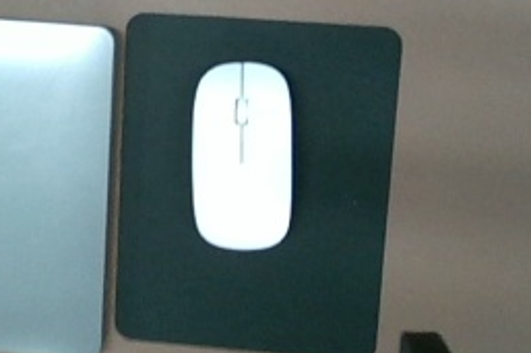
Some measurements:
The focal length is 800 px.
> Figure out the length of the white mouse at (240, 104).
11.4 centimetres
> The white mouse at (240, 104): how wide?
5.9 centimetres
> Let me know the depth of the white mouse at (240, 104).
47.1 centimetres
